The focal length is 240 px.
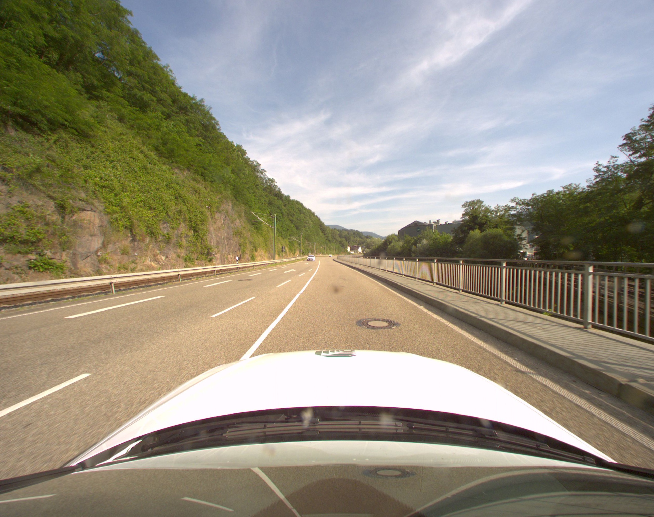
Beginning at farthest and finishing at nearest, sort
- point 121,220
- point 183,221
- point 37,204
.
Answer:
point 183,221, point 121,220, point 37,204

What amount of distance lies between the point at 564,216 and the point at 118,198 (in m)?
53.1

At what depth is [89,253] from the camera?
15467 millimetres

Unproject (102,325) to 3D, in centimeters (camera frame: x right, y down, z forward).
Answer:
(-484, 142, 517)

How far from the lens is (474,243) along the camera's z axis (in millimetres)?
46819

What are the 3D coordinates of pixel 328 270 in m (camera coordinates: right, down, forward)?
(-0.28, 1.20, 21.19)

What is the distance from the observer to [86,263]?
49.5ft

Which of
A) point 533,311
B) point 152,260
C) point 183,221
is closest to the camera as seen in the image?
point 533,311

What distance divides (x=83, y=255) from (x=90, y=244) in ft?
2.76

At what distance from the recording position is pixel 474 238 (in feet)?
153

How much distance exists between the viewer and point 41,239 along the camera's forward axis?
1280cm

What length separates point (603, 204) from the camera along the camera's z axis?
29519mm

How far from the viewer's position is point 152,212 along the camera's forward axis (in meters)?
21.4

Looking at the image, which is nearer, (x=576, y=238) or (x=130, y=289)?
(x=130, y=289)

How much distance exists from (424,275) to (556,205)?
36.1m

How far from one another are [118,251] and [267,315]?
1799cm

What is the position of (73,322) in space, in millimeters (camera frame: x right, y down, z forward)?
(-5789, 1450, 5497)

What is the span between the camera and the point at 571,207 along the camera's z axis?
3198 cm

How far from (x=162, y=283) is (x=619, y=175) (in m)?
51.1

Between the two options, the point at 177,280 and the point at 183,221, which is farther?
the point at 183,221

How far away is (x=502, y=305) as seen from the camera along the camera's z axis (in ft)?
20.0

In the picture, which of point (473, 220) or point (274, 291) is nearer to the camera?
point (274, 291)

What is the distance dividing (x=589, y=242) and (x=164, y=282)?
40.8 m
